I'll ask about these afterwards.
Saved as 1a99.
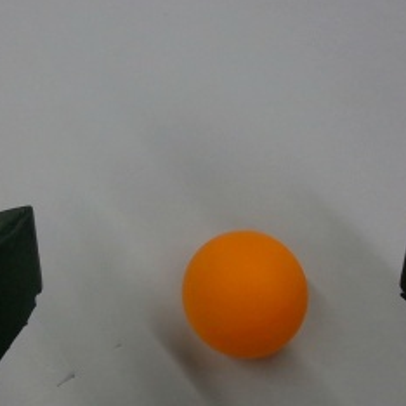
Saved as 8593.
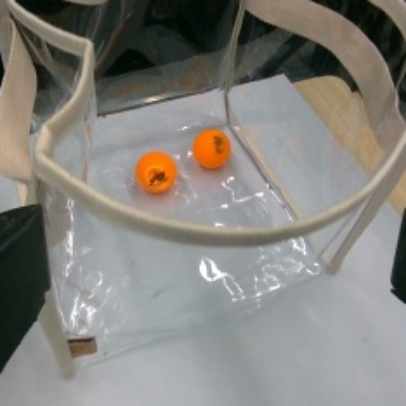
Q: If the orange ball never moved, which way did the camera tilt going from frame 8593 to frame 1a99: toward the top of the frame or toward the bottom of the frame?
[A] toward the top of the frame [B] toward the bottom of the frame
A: [A] toward the top of the frame
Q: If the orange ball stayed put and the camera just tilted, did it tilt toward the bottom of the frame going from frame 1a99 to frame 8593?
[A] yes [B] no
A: [A] yes
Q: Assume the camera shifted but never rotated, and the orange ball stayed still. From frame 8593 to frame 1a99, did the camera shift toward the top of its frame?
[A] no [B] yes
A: [B] yes
